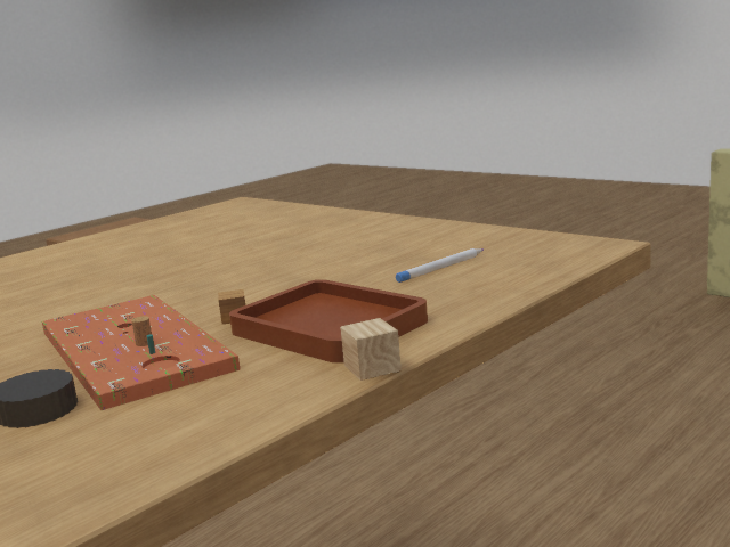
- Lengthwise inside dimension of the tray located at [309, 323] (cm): 12.7
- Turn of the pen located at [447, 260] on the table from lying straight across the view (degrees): 40
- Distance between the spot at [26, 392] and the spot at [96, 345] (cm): 10.8
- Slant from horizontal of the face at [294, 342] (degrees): 90
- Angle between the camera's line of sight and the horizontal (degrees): 16
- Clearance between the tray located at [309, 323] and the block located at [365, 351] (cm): 0.7
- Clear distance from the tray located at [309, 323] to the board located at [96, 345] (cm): 2.6
